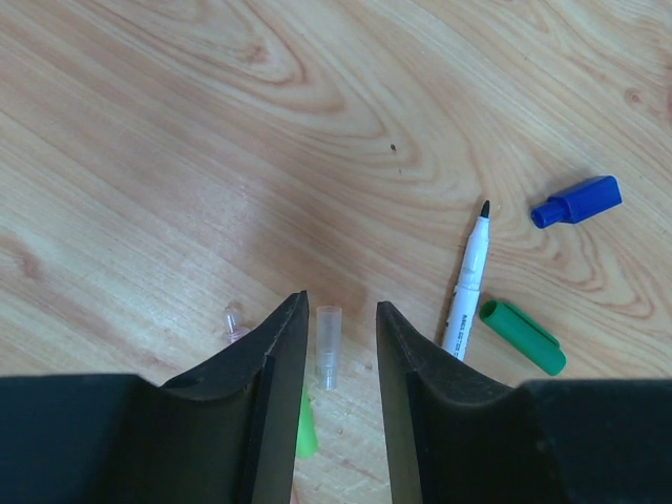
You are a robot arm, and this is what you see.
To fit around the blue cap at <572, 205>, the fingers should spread 1.3 centimetres.
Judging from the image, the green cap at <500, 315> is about 4.3 centimetres long.
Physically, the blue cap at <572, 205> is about 3.5 centimetres in length.
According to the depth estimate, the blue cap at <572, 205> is 16.1 centimetres from the camera.
